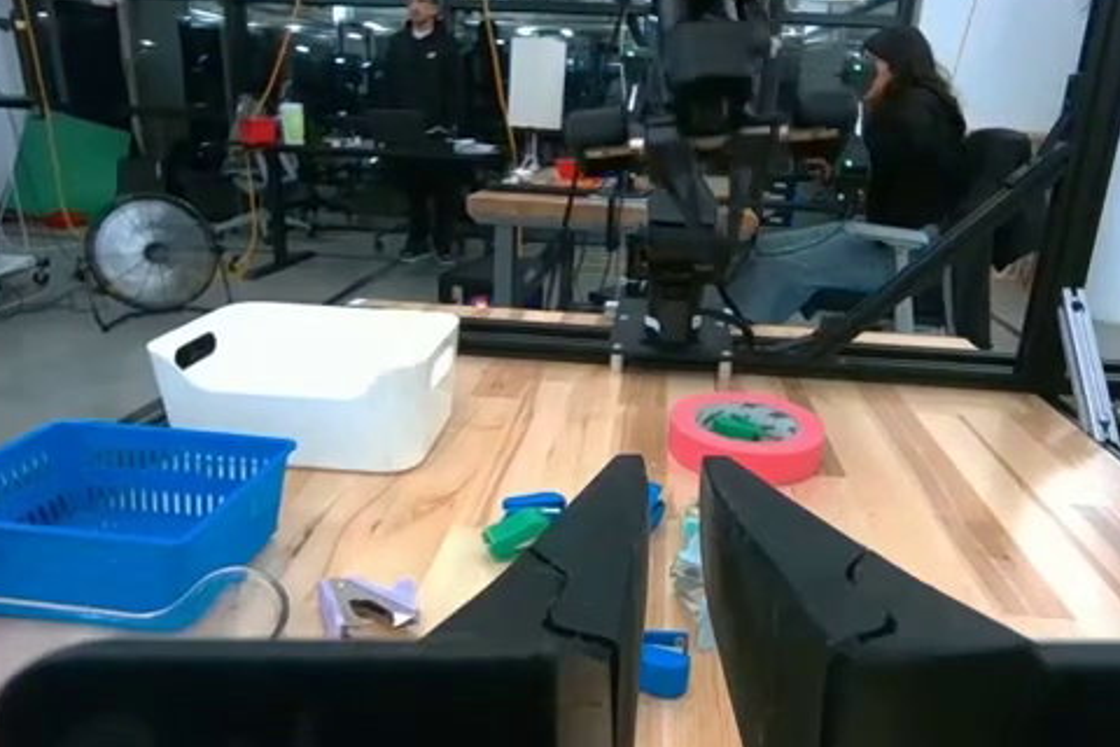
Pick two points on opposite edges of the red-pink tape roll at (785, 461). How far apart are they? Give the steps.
Physical span ≈ 11.2 cm
Edges: (671, 422), (823, 448)
Span in pixels = √((823 − 671)² + (448 − 422)²) = 154 px
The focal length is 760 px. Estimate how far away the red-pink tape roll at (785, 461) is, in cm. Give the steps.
Depth = focal length × physical span ÷ span in pixels = 760 × 11.2 ÷ 154 = 55.3 cm
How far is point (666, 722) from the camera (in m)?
0.323
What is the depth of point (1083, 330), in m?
0.692
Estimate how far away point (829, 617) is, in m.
0.063
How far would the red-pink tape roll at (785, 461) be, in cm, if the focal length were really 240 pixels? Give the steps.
Depth = focal length × physical span ÷ span in pixels = 240 × 11.2 ÷ 154 = 17.5 cm
